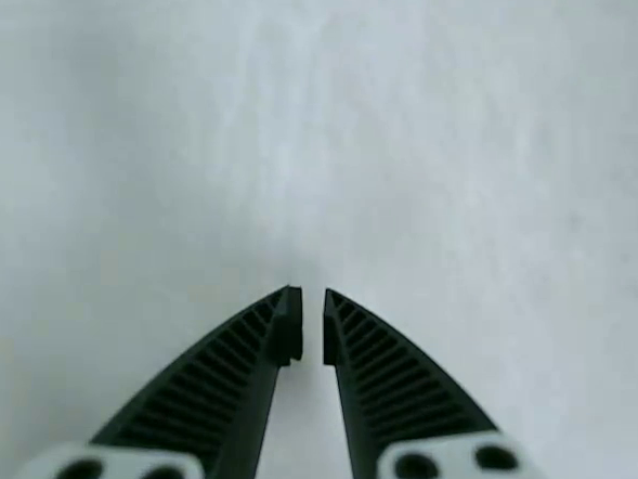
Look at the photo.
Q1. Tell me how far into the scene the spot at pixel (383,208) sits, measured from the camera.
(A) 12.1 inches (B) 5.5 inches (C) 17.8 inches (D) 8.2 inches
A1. B

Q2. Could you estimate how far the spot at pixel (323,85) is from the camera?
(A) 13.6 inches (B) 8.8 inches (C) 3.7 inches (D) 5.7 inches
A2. D

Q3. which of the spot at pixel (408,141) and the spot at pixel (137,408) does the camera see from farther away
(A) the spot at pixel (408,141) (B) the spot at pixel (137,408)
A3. A

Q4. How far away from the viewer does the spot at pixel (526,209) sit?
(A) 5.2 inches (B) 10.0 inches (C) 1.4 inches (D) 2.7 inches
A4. A

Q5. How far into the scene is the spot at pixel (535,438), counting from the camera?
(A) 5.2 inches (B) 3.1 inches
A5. A

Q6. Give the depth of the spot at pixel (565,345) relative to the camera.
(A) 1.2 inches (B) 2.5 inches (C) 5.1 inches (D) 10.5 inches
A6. C

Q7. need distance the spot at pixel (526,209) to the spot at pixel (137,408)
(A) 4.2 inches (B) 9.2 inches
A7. A

